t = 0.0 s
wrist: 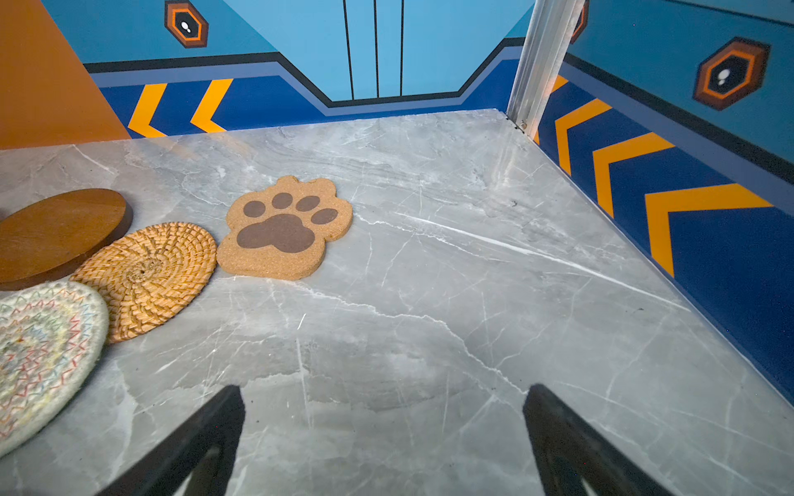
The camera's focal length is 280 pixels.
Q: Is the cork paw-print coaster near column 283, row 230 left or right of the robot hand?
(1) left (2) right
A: 1
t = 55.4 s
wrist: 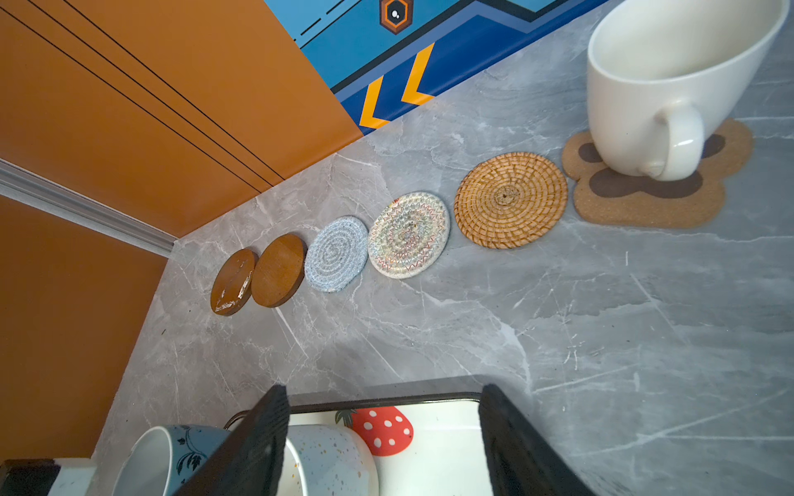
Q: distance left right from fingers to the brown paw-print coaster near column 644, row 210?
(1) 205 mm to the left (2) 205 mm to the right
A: 2
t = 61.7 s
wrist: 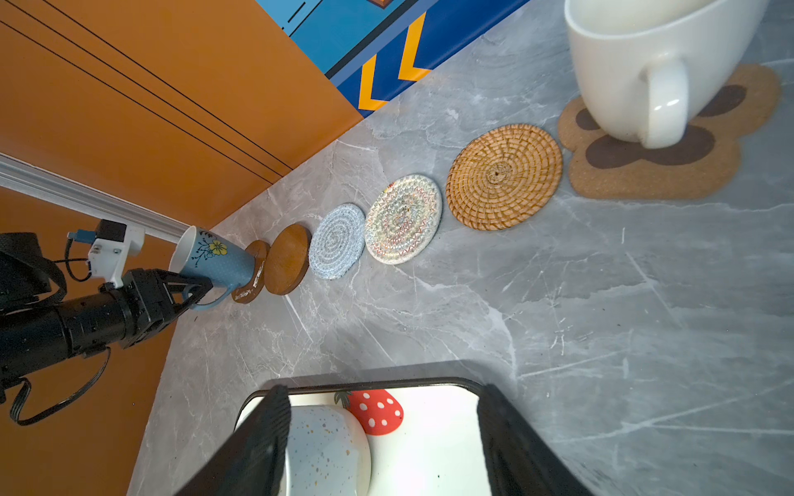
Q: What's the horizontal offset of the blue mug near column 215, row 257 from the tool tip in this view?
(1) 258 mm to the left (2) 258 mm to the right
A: 1
